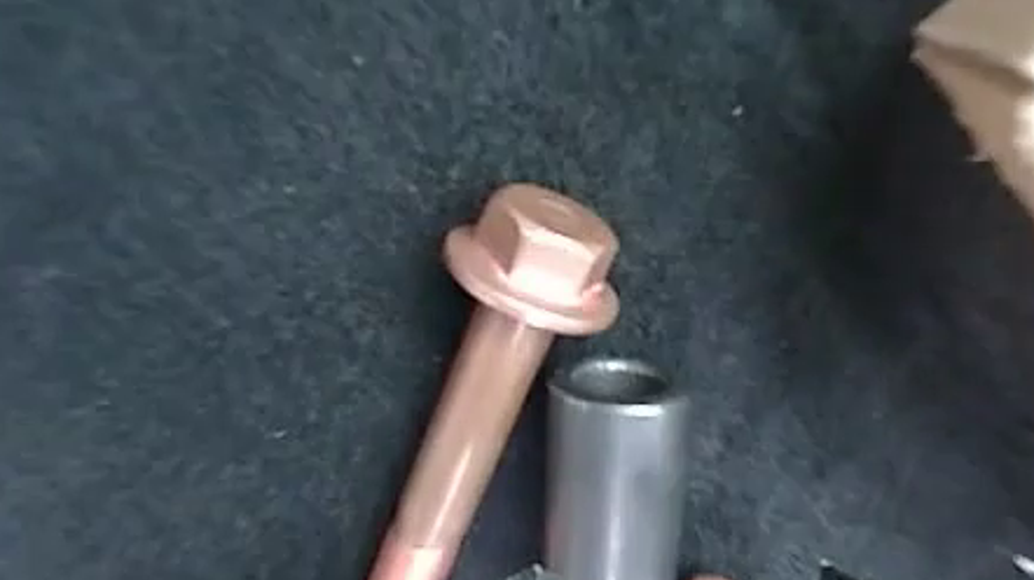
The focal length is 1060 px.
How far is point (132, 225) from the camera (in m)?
0.140
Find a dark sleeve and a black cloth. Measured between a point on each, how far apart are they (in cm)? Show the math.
Dark sleeve: pixel (616, 499), depth ≈ 13.9 cm
Black cloth: pixel (155, 185), depth ≈ 13.8 cm
Gap in the image plane ≈ 7.2 cm
Depth gap = 13.9 - 13.8 = 0.1 cm
Total distance = √(gap in the image plane² + depth gap²) = √(7.2² + 0.1²) = 7.2 cm
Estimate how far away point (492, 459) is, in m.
0.146
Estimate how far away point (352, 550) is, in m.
0.159
